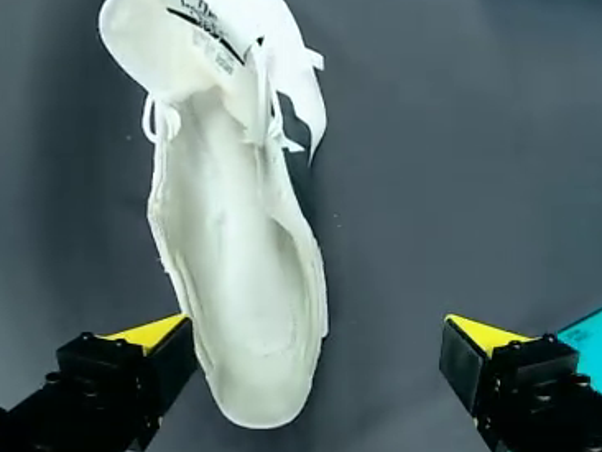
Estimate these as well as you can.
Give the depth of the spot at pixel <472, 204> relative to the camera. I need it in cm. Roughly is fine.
25cm
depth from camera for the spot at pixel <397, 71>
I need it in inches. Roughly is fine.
10in
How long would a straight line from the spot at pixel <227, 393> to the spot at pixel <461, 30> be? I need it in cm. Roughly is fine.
32cm
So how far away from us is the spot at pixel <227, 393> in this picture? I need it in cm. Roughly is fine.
16cm
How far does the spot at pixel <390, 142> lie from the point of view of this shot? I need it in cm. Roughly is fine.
25cm
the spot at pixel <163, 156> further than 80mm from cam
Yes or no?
yes
